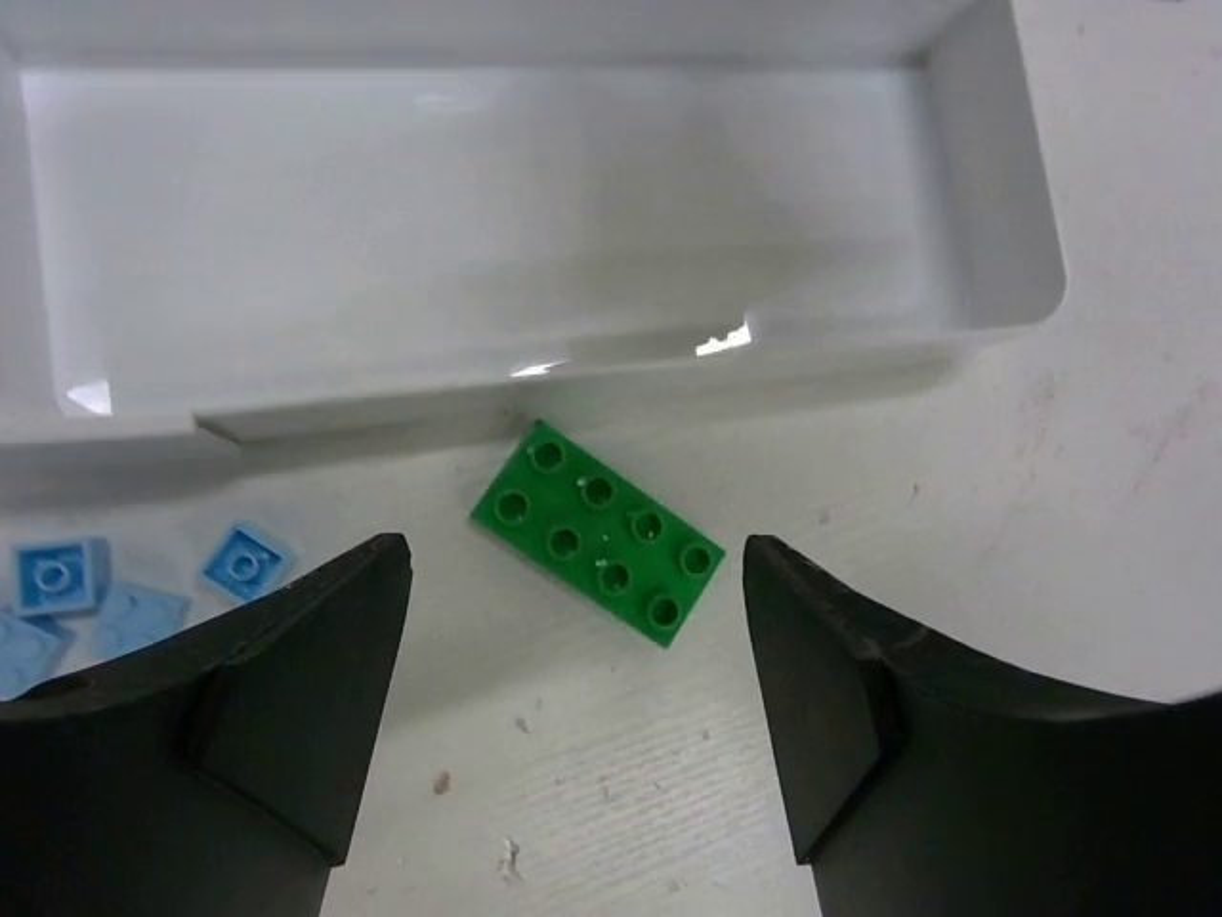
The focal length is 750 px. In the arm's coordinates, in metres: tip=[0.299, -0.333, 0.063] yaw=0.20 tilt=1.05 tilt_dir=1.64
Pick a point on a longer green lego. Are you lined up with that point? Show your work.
Longer green lego: pixel (558, 505)
Where the gripper would land if lowered straight down: (553, 557)
Error right in the image ~ 0.001 m
Error up in the image ~ 0.013 m
Image right, in the arm's axes = (cos(yaw), sin(yaw)) = (cos(0.20), sin(0.20)) = (0.980, 0.199)
Image up, in the arm's axes = (-sin(yaw), cos(yaw)) = (-0.199, 0.980)
Move = error right * image right + error up * image up = 0.001 * (0.980, 0.199) + 0.013 * (-0.199, 0.980) = (-0.002, 0.013) m
Target = tip + move = (0.299, -0.333) + (-0.002, 0.013) = (0.297, -0.320) m
Length of the move = sqrt((-0.002)**2 + 0.013**2) = 0.013 m
Lined up (within 0.02 m)? 0.013 < 0.02, so yes
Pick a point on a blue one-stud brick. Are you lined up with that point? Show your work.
Blue one-stud brick: pixel (249, 564)
Where the gripper would land if lowered straight down: (553, 557)
Error right in the image ~ -0.074 m
Error up in the image ~ -0.002 m
Image right, in the arm's axes = (cos(yaw), sin(yaw)) = (cos(0.20), sin(0.20)) = (0.980, 0.199)
Image up, in the arm's axes = (-sin(yaw), cos(yaw)) = (-0.199, 0.980)
Move = error right * image right + error up * image up = -0.074 * (0.980, 0.199) + (-0.002) * (-0.199, 0.980) = (-0.072, -0.017) m
Target = tip + move = (0.299, -0.333) + (-0.072, -0.017) = (0.227, -0.350) m
Length of the move = sqrt((-0.072)**2 + (-0.017)**2) = 0.074 m
Lined up (within 0.02 m)? 0.074 >= 0.02, so no
